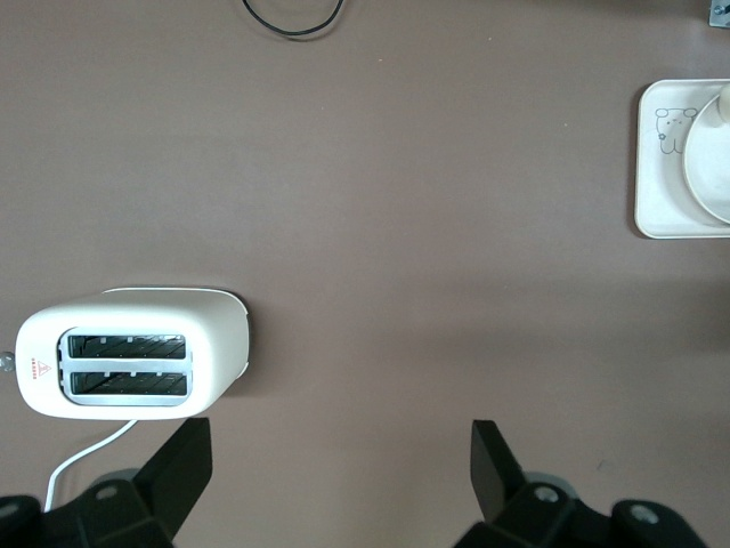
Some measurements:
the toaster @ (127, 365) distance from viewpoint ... 0.52m
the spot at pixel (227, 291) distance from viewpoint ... 0.64m
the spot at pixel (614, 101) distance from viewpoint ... 0.62m
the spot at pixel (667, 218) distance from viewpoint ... 0.64m
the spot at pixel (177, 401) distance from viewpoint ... 0.50m
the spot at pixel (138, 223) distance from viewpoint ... 0.63m
